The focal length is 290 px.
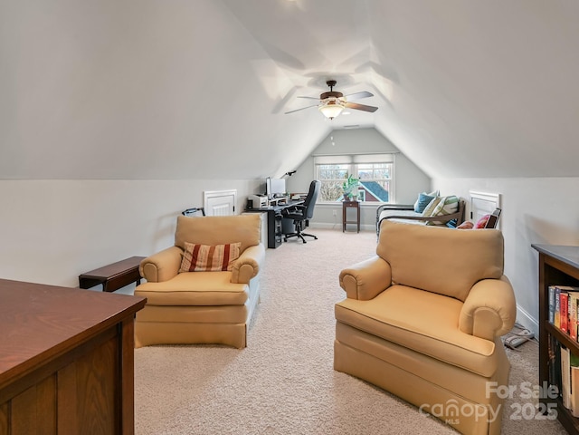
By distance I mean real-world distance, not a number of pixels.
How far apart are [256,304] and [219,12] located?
7.98 feet

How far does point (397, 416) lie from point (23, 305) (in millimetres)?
1640

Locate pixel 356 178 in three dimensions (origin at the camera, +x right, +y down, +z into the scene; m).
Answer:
(1.65, -0.94, 7.11)

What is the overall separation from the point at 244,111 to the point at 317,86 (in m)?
1.18

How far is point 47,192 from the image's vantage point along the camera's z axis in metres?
2.00

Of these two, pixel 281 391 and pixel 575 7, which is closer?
pixel 575 7

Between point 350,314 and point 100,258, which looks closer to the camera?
point 350,314

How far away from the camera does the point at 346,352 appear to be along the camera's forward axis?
1.74 metres

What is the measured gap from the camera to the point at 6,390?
0.62 meters

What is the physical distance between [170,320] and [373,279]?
1.42 metres

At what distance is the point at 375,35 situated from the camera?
2.47m

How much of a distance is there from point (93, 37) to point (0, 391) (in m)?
1.72

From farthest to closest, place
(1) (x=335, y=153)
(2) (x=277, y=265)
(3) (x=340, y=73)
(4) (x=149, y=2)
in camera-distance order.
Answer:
(1) (x=335, y=153)
(2) (x=277, y=265)
(3) (x=340, y=73)
(4) (x=149, y=2)

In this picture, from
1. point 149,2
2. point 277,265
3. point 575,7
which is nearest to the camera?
point 575,7

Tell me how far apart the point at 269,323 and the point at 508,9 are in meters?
2.41

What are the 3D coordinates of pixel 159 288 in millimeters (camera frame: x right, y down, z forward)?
(-906, 495, 2021)

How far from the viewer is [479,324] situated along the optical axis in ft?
4.43

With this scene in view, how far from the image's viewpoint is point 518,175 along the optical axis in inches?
96.0

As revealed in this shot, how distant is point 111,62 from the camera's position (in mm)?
1752

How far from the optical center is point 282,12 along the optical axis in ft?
7.30

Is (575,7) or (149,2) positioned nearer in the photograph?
(575,7)

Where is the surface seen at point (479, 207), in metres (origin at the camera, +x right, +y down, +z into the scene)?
(2.34, -0.13, 3.57)

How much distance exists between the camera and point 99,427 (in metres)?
0.85
